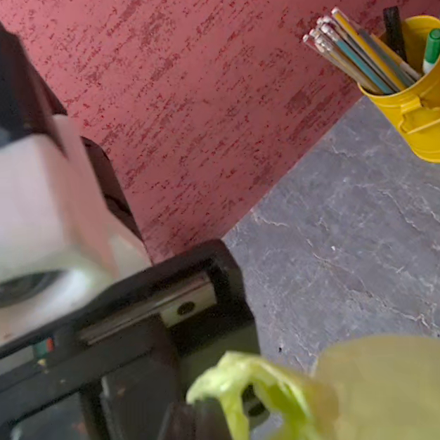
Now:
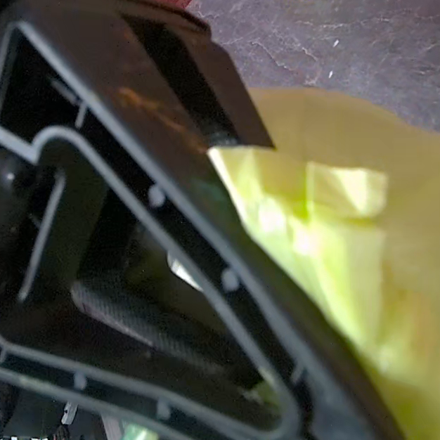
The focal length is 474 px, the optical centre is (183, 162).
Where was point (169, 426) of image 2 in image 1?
moved
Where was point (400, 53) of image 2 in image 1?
out of view
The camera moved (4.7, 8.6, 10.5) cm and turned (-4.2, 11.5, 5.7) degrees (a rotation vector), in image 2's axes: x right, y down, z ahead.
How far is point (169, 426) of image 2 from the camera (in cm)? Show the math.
In image 1: it moved, so can't triangulate
Estimated depth: about 7.6 cm
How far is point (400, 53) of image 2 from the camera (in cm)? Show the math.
In image 1: out of view, so can't triangulate
Estimated depth: about 35.6 cm
